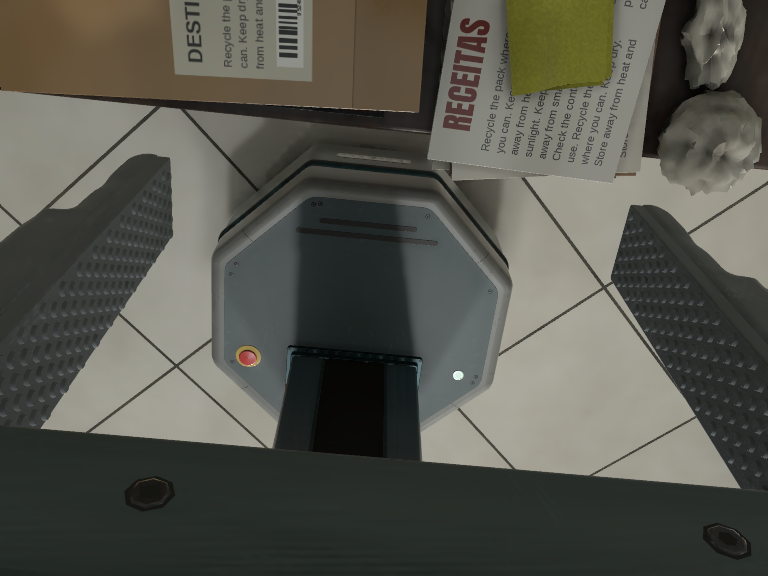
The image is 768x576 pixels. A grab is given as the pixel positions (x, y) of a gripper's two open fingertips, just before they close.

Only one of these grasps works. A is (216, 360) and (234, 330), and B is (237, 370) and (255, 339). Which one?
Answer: B

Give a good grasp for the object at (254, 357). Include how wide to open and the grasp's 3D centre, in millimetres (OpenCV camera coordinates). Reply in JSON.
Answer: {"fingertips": [[233, 351], [263, 360]], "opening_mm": 57, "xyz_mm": [-257, 129, 1367]}

